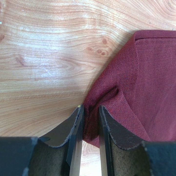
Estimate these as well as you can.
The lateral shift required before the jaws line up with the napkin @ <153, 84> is 83 mm right.
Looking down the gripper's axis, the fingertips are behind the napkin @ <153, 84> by 61 mm.
